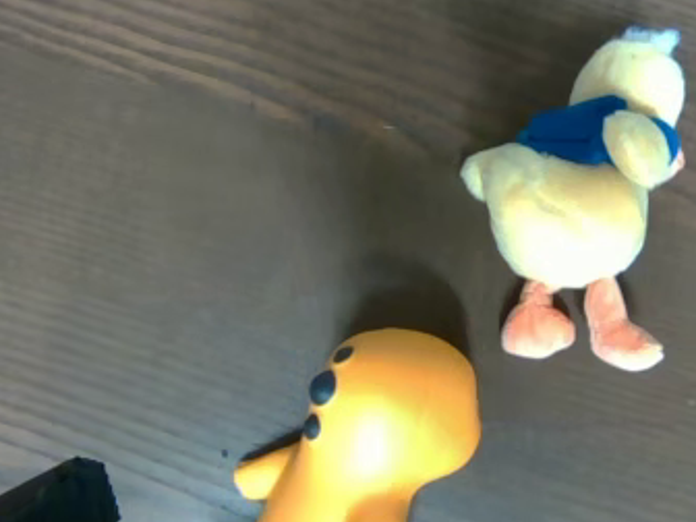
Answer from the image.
Operator: the depth at point (158, 512)?
Robot: Looks like 30.2 centimeters.
Operator: For this image, determine the depth of point (299, 146).
Robot: Looks like 32.5 centimeters.
Operator: how far point (299, 146) from point (288, 326)
Robot: approx 8.6 centimeters
Operator: Tell me the distance from the camera to point (42, 311).
Robot: It's roughly 31.8 centimeters from the lens.
Operator: At what distance from the camera does point (73, 193) appear?
Robot: About 32.6 centimeters from the camera.
